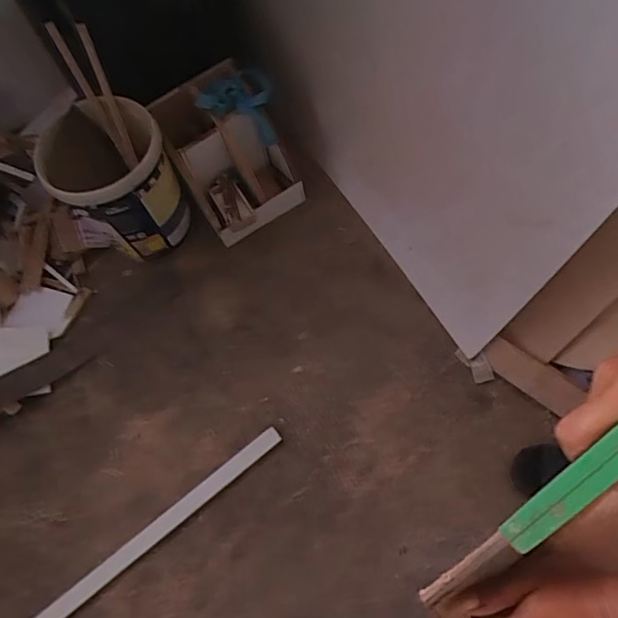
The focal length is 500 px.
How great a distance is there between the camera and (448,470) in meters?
1.164

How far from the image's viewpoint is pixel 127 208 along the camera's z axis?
4.109ft

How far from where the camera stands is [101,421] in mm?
1290

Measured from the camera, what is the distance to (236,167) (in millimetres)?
1377

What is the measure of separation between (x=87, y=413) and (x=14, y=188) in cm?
72.0

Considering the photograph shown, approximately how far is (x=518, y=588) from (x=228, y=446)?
0.920 meters

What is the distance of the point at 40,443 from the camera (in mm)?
1268

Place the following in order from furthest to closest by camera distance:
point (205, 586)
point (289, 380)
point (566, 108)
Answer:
point (289, 380)
point (205, 586)
point (566, 108)

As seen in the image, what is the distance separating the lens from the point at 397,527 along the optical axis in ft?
3.725

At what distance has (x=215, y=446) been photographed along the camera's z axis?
1236mm

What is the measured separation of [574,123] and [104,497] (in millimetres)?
1219

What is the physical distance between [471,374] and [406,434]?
21.8 centimetres

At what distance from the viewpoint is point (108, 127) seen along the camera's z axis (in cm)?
128.6

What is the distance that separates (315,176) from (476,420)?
2.619 feet

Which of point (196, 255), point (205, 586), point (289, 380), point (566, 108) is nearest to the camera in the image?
point (566, 108)

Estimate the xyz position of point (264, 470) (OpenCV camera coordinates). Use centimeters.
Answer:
(-10.7, 38.8, 120.0)

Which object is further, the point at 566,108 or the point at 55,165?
the point at 55,165

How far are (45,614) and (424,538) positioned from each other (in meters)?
0.863

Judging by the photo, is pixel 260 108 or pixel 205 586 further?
pixel 260 108

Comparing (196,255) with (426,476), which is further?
(196,255)

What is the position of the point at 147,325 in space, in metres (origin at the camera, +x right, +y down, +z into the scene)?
(-0.447, 0.047, 1.381)

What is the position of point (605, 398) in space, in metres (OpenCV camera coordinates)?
(0.181, 0.055, 0.305)

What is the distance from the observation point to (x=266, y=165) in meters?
1.401
